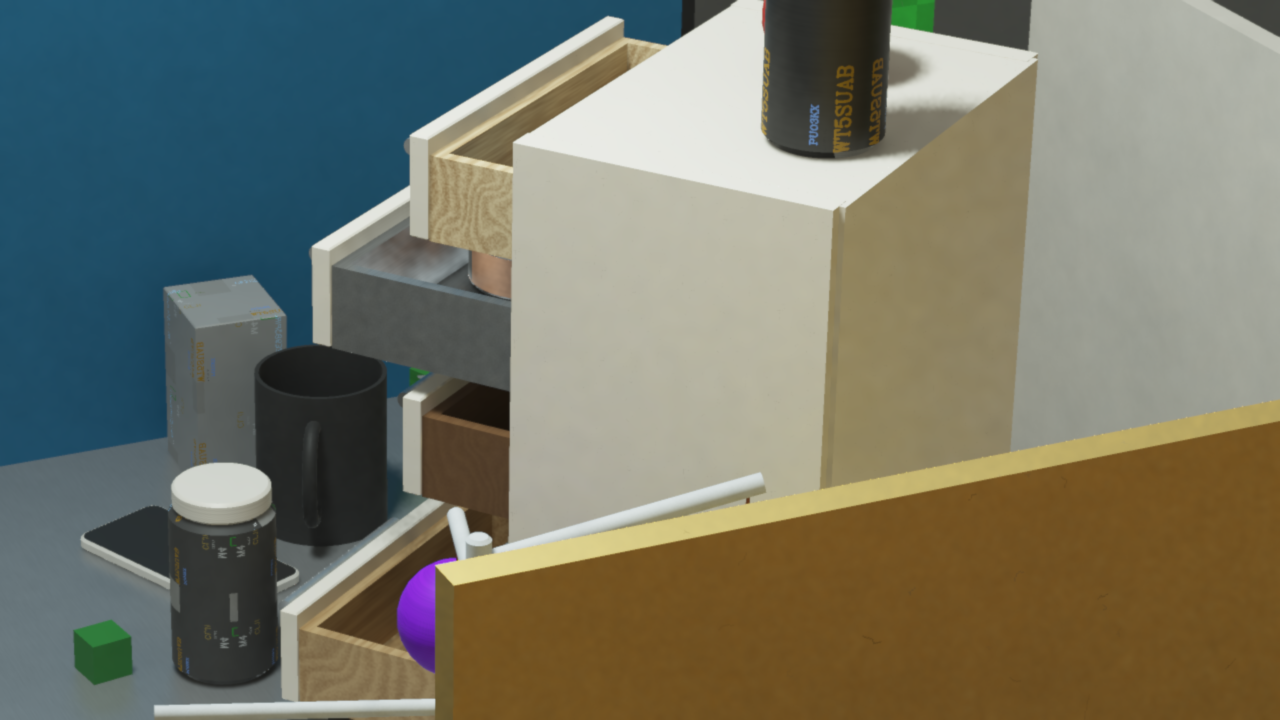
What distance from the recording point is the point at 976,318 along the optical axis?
229.1 cm

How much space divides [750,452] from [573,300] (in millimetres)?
133

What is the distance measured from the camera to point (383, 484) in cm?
265.6

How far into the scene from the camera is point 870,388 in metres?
2.157

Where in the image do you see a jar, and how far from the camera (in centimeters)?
(223, 573), 241.8 centimeters

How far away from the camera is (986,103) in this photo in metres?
2.228

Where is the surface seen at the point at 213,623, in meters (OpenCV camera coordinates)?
(-0.271, 0.168, 2.433)

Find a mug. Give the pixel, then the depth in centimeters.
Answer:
(323, 442), 260.6 centimeters

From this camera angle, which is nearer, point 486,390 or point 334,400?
point 486,390

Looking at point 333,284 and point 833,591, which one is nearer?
point 833,591

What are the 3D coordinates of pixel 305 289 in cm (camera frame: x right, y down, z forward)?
(-24.4, -5.2, 279.5)

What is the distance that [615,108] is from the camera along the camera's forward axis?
2197mm

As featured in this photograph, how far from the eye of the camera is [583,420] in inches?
86.15

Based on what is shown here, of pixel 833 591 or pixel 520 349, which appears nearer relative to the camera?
pixel 833 591

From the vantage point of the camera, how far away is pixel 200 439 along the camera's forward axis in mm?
2689

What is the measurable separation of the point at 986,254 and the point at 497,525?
1.494 ft

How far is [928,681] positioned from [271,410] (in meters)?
0.952

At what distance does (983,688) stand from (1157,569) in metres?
0.100

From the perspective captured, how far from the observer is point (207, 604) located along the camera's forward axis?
7.966 feet
